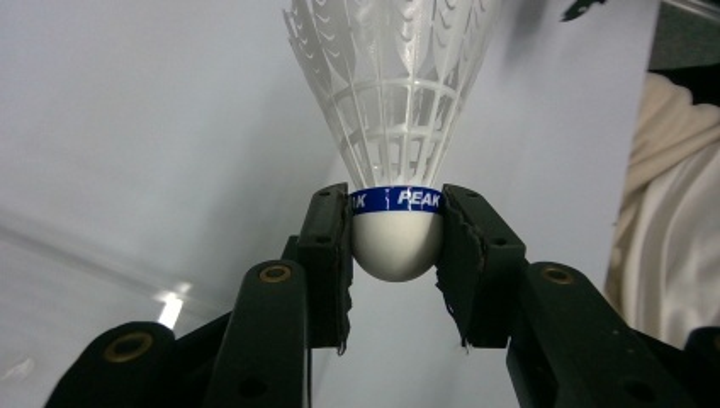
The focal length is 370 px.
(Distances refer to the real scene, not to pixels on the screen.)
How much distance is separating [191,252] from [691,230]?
36.3 centimetres

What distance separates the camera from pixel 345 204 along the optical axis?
9.6 cm

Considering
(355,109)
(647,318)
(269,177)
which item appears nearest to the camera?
(355,109)

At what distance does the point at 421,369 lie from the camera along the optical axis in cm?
22.5

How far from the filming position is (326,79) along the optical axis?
0.294 ft

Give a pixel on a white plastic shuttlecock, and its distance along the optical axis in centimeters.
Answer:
(396,128), 8.7 centimeters

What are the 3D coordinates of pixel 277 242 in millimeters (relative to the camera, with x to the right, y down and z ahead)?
(-53, 24, 238)

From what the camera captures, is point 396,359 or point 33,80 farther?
point 33,80

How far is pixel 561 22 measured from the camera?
29.1 cm

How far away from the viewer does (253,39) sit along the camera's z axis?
27.3cm

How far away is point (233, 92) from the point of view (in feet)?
0.860

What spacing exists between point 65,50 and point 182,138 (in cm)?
11.2

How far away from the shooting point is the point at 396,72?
8.4 cm

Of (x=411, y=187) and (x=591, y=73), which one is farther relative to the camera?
(x=591, y=73)

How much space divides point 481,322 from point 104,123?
27.8 cm

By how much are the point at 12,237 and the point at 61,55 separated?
13.1 cm

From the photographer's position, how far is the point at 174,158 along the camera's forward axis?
24.8cm

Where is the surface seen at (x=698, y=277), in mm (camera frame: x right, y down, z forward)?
(245, 53, 265)
